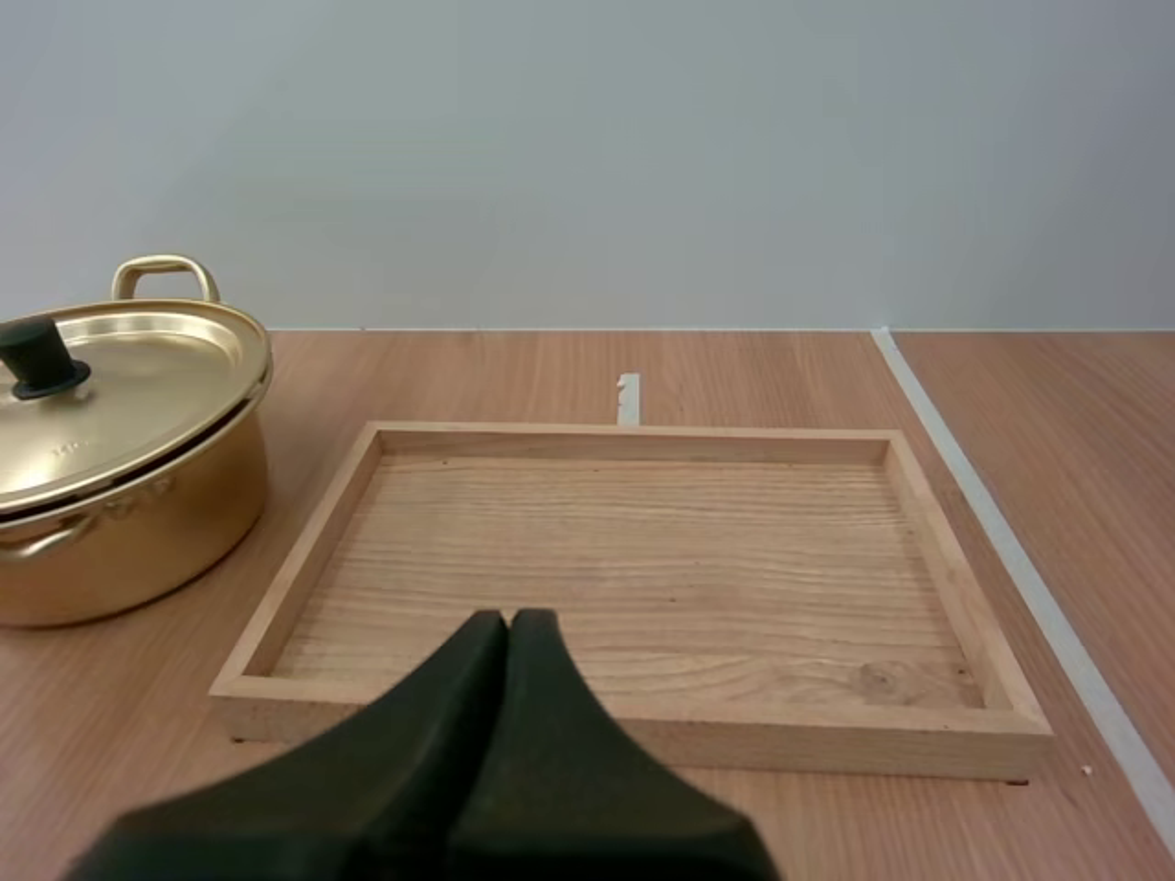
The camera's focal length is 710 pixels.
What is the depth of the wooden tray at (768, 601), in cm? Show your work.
Actual span: about 26.0 cm
Opposite edges: (277, 577), (989, 607)
Span in the image = sqrt((989 - 277)^2 + (607 - 577)^2) = 713 px
Depth = focal length * actual span / span in the image = 710 * 26.0 / 713 = 25.9 cm
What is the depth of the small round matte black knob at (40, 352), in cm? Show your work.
Actual span: about 2.9 cm
Opposite edges: (30, 320), (54, 392)
Span in the image = sqrt((54 - 30)^2 + (392 - 320)^2) = 76 px
Depth = focal length * actual span / span in the image = 710 * 2.9 / 76 = 27.1 cm
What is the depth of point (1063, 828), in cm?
21.0
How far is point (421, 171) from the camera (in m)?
0.42
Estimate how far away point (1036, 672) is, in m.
0.25
